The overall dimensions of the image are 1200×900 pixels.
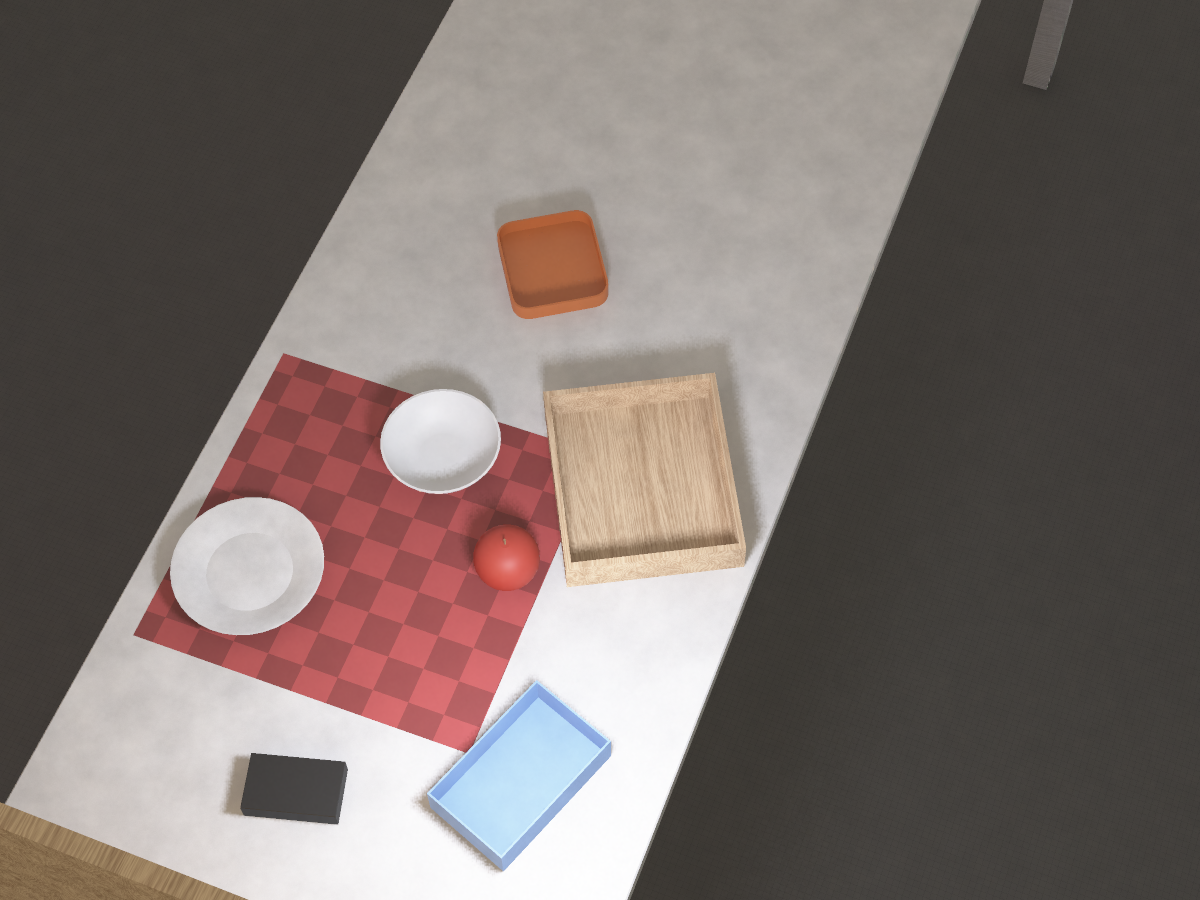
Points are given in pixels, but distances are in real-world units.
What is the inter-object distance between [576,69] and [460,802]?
1066 mm

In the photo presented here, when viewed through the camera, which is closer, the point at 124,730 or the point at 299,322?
the point at 124,730

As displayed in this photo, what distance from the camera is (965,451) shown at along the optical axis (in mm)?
3465

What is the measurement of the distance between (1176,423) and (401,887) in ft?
5.993

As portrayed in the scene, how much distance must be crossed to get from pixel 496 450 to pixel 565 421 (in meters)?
0.108

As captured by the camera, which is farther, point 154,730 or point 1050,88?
point 1050,88

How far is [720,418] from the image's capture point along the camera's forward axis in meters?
2.458

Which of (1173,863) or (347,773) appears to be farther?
(1173,863)

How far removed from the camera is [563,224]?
2661 mm

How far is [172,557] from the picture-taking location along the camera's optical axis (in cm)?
240.5

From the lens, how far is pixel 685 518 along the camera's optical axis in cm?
244.2

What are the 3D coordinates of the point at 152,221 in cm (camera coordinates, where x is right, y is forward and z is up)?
(-82.3, 372.7, 42.0)

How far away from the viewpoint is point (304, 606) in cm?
237.1

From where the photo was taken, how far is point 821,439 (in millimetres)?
3480

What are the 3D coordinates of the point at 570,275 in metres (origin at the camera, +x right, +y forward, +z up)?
(-0.038, 2.620, 0.226)

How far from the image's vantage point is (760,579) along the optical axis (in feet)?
10.989

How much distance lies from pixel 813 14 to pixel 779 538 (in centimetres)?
93.5
